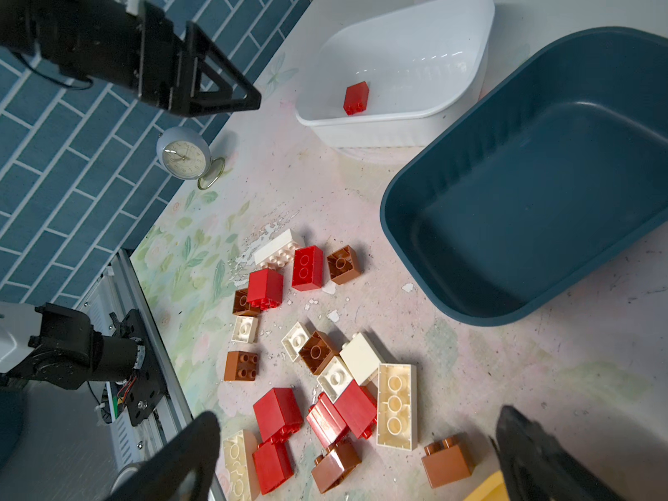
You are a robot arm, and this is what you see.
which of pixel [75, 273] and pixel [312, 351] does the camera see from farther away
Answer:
pixel [75, 273]
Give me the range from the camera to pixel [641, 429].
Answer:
approx. 17.4 cm
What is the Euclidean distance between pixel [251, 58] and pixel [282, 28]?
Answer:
approx. 10.4 cm
